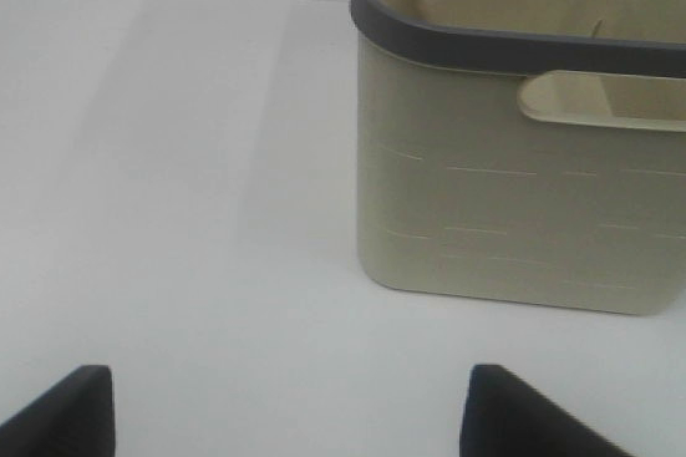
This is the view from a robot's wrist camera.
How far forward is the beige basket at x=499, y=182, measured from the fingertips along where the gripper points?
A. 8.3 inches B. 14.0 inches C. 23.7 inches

A. 8.3 inches

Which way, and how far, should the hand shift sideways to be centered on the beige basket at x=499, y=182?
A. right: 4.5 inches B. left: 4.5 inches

A. right: 4.5 inches

